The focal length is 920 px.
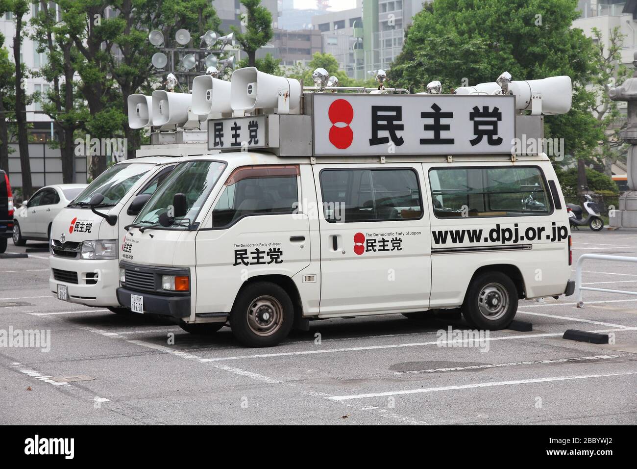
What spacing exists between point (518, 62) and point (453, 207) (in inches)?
1470

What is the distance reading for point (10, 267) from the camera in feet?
64.4

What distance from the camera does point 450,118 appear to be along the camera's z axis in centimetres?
1090

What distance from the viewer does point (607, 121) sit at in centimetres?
5650

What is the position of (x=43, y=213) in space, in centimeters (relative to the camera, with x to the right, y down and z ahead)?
(-702, -53, 2356)

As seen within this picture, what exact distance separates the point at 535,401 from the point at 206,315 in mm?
3632

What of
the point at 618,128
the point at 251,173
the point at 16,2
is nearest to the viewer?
the point at 251,173

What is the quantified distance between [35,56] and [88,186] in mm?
66449

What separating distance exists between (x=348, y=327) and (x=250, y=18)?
31.0 metres

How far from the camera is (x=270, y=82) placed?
9938 millimetres

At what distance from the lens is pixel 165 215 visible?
32.2 ft

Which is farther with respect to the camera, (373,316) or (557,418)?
(373,316)

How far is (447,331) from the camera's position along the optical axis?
36.4 feet

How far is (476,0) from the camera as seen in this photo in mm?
47469

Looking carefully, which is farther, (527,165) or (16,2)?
(16,2)

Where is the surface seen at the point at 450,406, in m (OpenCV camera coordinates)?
(1.03, 1.34, 7.20)

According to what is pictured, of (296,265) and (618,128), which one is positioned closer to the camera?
(296,265)

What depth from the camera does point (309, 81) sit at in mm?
78688

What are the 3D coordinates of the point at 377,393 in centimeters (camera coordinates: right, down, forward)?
(49, 133, 774)

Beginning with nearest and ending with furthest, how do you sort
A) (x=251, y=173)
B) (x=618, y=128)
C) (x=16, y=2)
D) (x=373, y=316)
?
1. (x=251, y=173)
2. (x=373, y=316)
3. (x=16, y=2)
4. (x=618, y=128)

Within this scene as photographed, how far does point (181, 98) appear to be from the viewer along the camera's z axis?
42.6ft

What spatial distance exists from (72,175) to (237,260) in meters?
32.5

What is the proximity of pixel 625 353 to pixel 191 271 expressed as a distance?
15.0 ft
